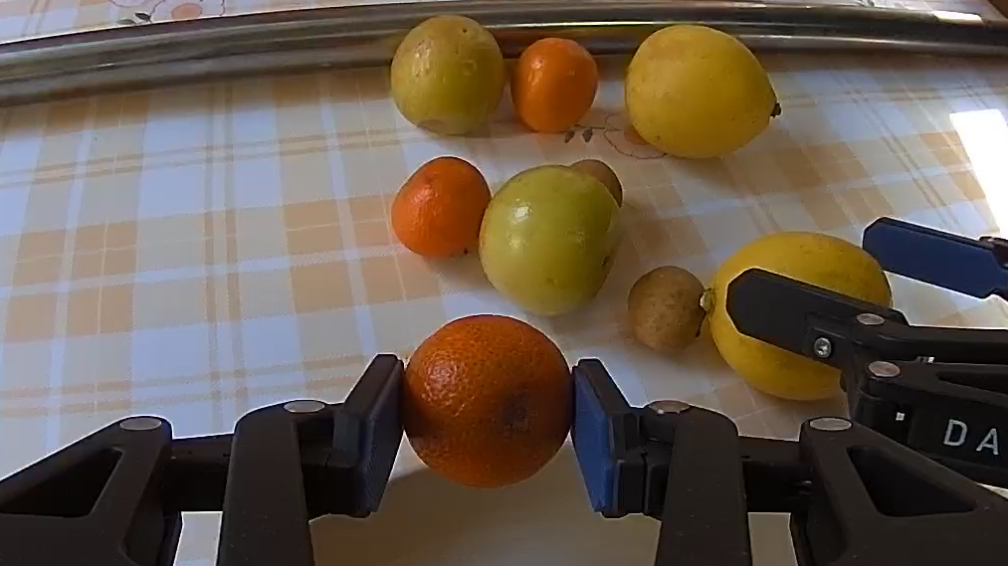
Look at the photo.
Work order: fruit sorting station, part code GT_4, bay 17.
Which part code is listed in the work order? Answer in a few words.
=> Part code GT_4
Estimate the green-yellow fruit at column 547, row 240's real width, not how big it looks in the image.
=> about 50 mm
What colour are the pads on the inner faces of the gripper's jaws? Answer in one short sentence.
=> The pads are blue.
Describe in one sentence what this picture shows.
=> Black grippers reach over a checked cloth scattered with citrus and other round produce, with a shiny metal bar running along the back.
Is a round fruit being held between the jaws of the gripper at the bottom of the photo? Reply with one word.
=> Yes
